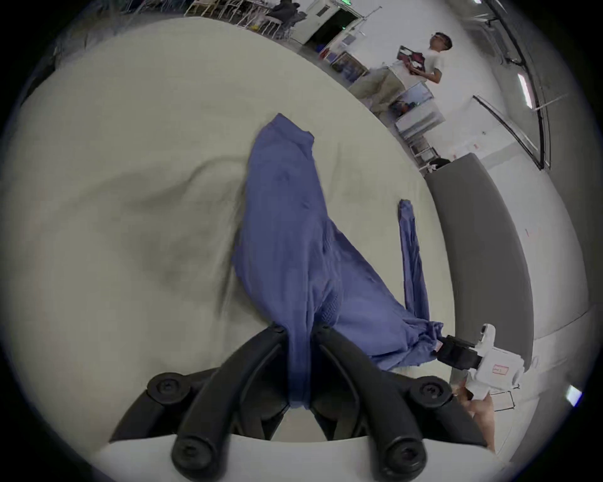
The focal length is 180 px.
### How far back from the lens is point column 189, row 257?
That's 13.8 cm.

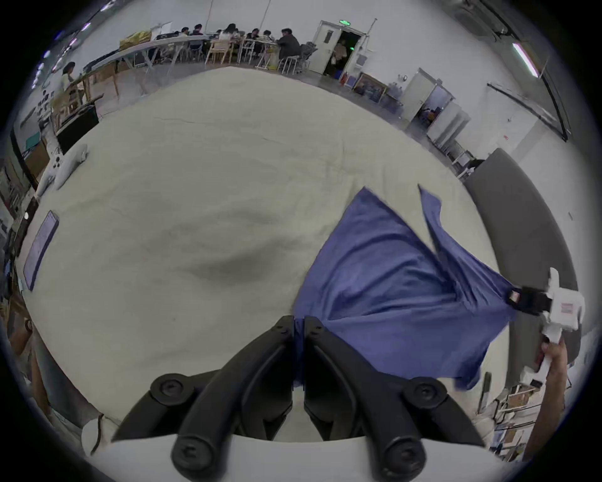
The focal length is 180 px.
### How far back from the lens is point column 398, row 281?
That's 21.7 cm.

